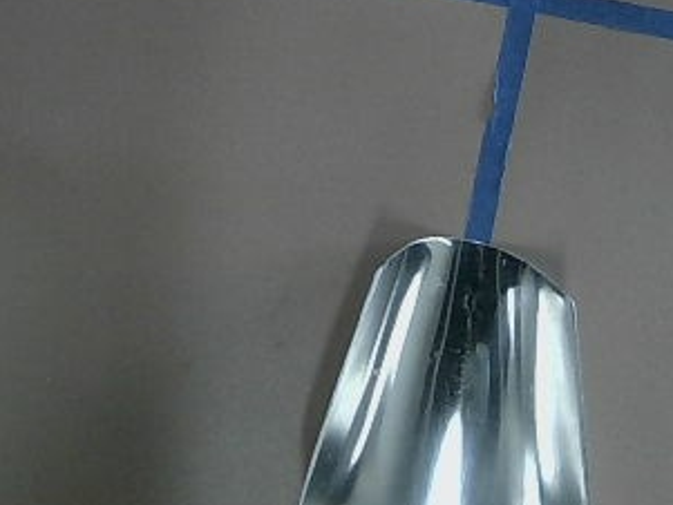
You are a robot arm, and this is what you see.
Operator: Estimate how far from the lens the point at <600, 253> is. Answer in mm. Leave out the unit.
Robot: 375
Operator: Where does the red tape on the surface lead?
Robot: The tape is blue, not red, and one strip of it runs down to the shiny metal object.
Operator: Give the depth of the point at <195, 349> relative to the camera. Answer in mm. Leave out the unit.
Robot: 372
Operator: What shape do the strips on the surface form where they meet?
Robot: A T shape
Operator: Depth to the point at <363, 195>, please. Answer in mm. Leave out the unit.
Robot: 368
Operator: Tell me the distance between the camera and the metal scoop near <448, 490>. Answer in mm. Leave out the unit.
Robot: 351
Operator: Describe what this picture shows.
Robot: A shiny, curved metal scoop-like tool is held over a plain grayish-brown surface marked with strips of blue tape.
